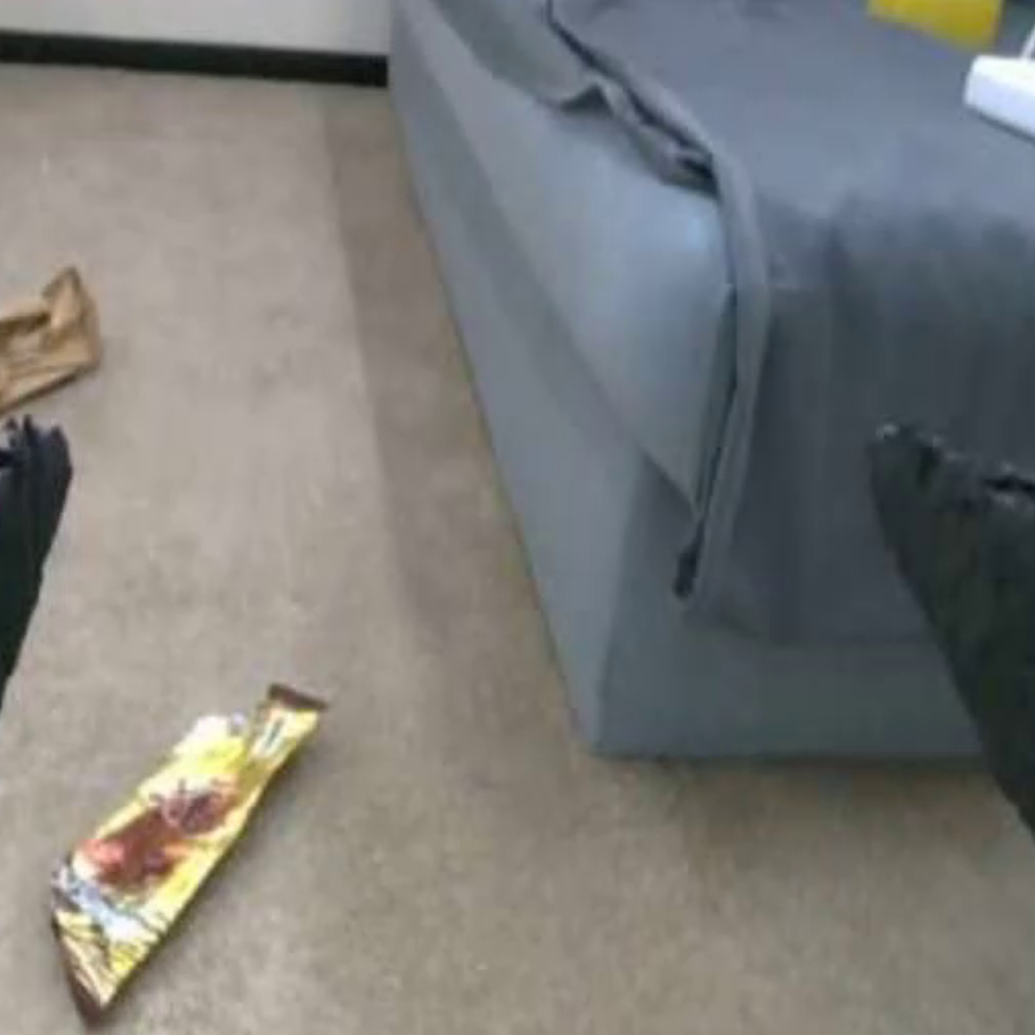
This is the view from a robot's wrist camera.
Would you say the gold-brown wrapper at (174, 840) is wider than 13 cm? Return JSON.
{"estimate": false}
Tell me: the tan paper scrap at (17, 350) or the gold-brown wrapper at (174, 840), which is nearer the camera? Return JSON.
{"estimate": "gold-brown wrapper"}
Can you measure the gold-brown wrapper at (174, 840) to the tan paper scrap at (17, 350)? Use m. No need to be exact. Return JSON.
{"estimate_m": 0.50}
